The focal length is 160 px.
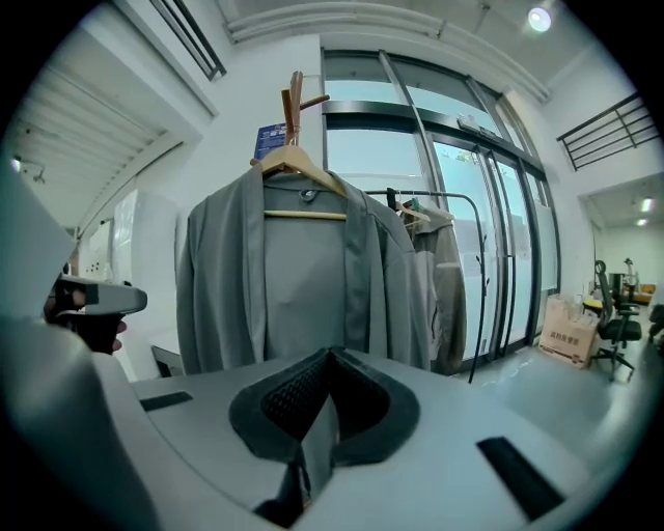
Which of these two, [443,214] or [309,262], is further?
[443,214]

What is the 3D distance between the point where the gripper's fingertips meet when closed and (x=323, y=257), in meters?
0.153

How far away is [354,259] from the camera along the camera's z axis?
0.235m

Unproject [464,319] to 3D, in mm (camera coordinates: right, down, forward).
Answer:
(573, 222, 548)

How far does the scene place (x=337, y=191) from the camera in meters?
0.254

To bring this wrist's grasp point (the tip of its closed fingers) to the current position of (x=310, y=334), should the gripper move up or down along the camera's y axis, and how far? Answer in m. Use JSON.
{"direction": "down", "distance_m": 0.049}

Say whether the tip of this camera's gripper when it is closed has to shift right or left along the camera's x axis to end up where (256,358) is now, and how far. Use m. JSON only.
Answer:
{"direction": "left", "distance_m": 0.115}

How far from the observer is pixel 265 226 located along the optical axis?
250mm

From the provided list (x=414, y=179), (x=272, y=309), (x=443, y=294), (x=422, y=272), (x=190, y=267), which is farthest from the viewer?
(x=414, y=179)

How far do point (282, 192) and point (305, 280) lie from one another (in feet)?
0.565

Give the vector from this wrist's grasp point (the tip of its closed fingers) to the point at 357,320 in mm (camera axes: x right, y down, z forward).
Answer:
(46, 28, 131)

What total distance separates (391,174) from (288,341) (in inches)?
59.61

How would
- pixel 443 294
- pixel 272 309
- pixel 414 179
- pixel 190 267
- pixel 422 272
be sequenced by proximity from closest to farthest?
pixel 272 309, pixel 190 267, pixel 443 294, pixel 422 272, pixel 414 179

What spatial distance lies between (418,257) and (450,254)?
0.190 metres

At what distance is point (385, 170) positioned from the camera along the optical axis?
1.239m

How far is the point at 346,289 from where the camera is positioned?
23.7cm

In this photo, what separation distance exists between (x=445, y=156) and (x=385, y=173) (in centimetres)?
76.0

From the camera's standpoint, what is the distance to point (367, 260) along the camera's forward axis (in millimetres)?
229

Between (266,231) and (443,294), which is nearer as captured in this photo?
(266,231)

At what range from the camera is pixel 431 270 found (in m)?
0.683

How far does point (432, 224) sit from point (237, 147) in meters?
1.400

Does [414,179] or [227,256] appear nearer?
[227,256]

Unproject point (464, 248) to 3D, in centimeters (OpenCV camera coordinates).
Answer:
(118.6, -18.7, 116.8)

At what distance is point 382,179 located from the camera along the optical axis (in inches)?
48.62

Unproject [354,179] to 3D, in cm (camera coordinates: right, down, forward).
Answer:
(18.6, -76.8, 124.0)

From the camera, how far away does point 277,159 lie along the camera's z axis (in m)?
0.260

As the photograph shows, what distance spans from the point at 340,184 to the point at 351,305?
8.00 inches
